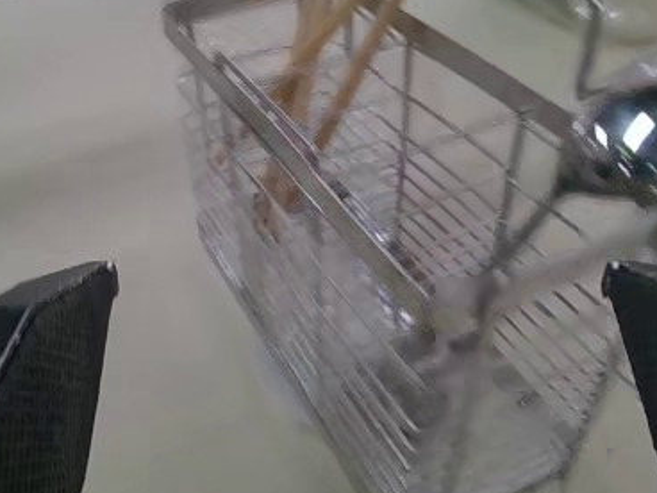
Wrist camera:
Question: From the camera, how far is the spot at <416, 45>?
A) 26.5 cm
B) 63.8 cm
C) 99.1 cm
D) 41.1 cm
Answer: A)

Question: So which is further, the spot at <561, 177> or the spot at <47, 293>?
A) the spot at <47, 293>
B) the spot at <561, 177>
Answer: B)

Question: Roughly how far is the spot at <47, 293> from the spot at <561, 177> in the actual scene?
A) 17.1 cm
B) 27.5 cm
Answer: A)

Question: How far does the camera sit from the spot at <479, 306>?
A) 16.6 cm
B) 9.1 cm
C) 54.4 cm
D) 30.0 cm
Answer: A)

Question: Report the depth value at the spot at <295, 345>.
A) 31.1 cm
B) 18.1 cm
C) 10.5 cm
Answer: A)

